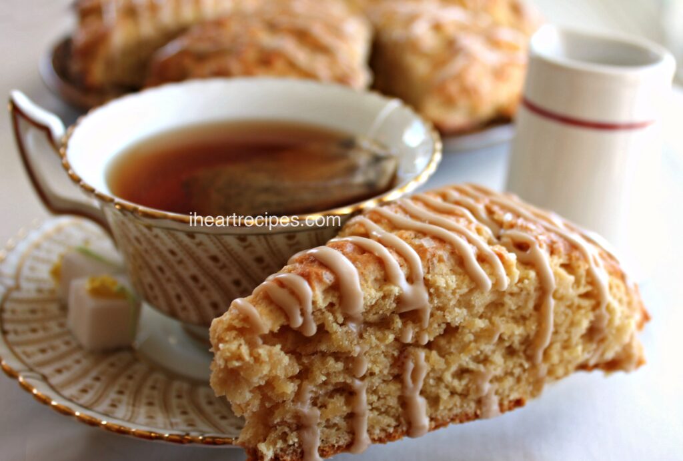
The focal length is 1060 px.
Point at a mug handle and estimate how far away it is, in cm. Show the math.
Position in the image: (36, 145)
Edges: (11, 91), (110, 232)
Size in the image = √((110 − 11)² + (232 − 91)²) = 172 px
Physical size ≈ 4.7 cm
Distance = focal length × physical size ÷ size in the image = 1060 × 4.7 ÷ 172 = 29.0 cm
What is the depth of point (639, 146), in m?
0.30
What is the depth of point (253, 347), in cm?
22.4
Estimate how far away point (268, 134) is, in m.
0.31
